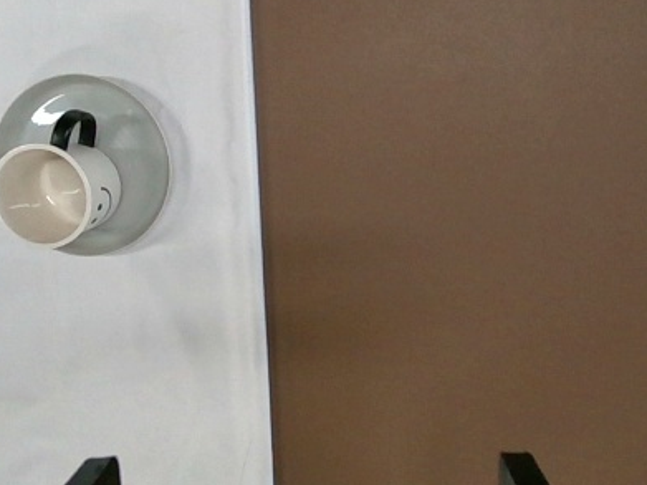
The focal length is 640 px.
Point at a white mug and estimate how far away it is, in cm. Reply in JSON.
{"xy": [57, 189], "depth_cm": 63.4}
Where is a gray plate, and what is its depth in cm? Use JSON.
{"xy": [129, 138], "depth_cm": 65.0}
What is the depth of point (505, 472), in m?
0.140
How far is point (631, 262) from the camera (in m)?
0.655
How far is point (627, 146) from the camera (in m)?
0.636
